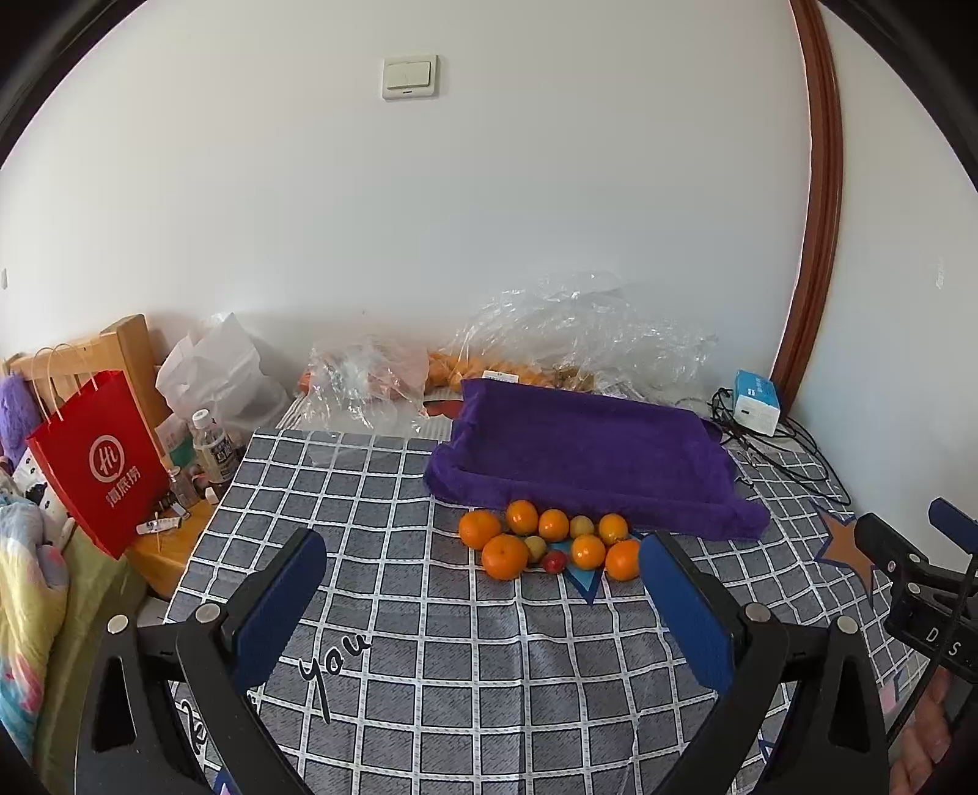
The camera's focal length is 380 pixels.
Operator: For my lab report, what is the width of the big orange near x=504, y=556? In centimeters, please.
Robot: 4.2 centimeters
Operator: How far apart, point to point, are the big orange near x=504, y=556 and the purple towel near x=592, y=457? In centimeters, please.
Robot: 20.9 centimeters
